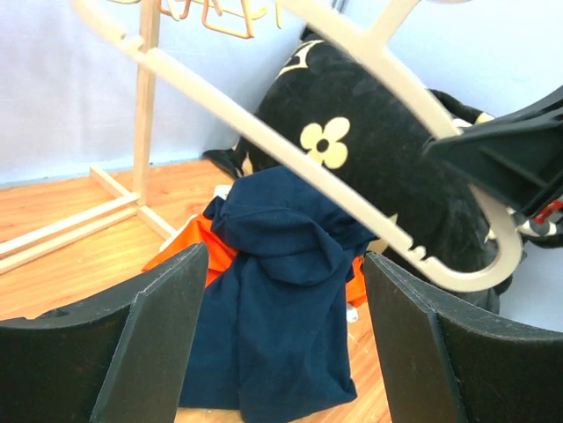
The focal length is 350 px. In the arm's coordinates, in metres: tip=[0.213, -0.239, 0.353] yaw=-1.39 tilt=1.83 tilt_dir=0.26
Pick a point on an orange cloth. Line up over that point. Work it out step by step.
Orange cloth: at (196, 233)
Going straight down, the gripper lands: below the picture
Offset right in the picture ≈ -0.059 m
Offset up in the picture ≈ 0.201 m
Picture right, in the arm's axes = (cos(yaw), sin(yaw)) = (cos(-1.39), sin(-1.39)) = (0.180, -0.984)
Picture up, in the arm's axes = (-sin(yaw), cos(yaw)) = (0.984, 0.180)
Move = offset right × picture right + offset up × picture up = -0.059 × (0.180, -0.984) + 0.201 × (0.984, 0.180) = (0.187, 0.094) m
Goal = tip + move = (0.213, -0.239) + (0.187, 0.094) = (0.400, -0.145) m
Distance to move = √(0.187² + 0.094²) = 0.209 m
Lined up already (within 0.02 m)? 0.209 ≥ 0.02, so no
